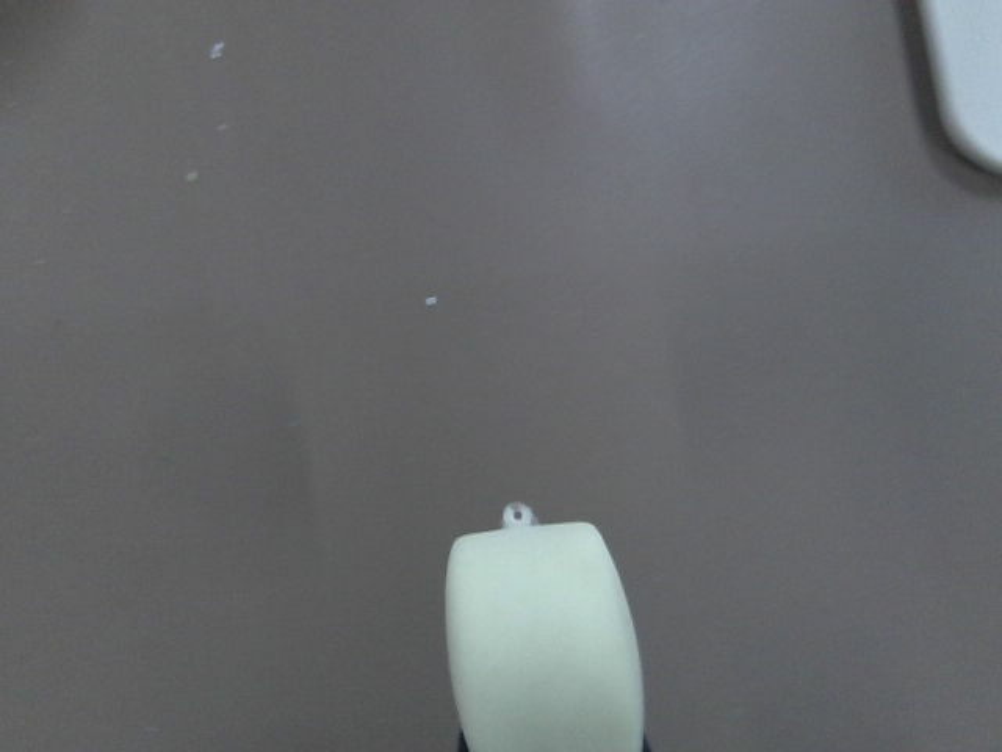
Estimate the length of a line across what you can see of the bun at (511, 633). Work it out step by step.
Physical size ≈ 3.3 cm
Edges: (446, 639), (633, 622)
Size in pixels = √((633 - 446)² + (639 - 622)²) = 188 px
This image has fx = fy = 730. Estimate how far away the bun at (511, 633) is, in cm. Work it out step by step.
Depth = focal length · physical size / size in pixels = 730 · 3.3 / 188 = 12.8 cm
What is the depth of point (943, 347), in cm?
30.6
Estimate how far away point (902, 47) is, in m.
0.32
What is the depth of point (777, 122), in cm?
32.4
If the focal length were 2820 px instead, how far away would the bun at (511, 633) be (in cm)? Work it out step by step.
Depth = focal length · physical size / size in pixels = 2820 · 3.3 / 188 = 49.5 cm
